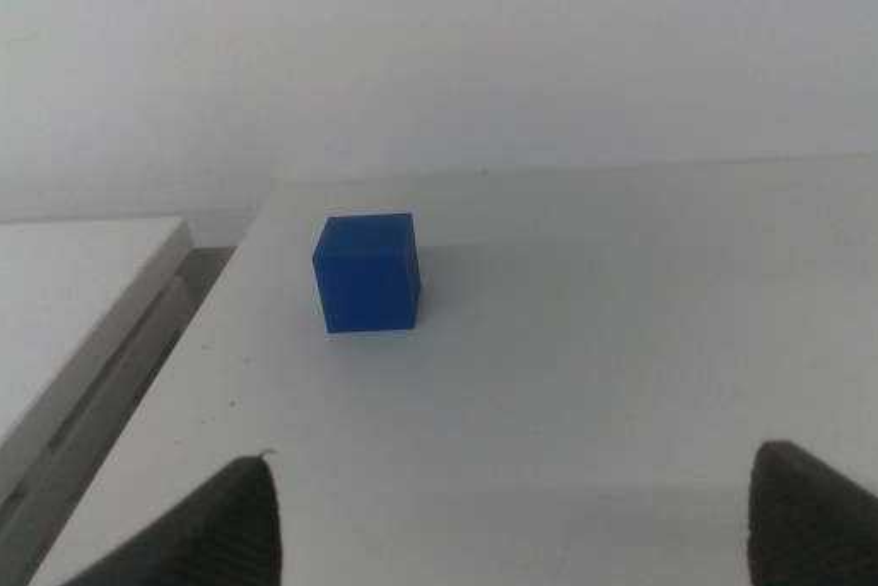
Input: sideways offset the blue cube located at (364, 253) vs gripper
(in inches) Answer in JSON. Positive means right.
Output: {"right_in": -2.7}
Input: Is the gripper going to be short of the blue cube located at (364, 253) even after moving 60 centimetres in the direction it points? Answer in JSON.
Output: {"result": false}
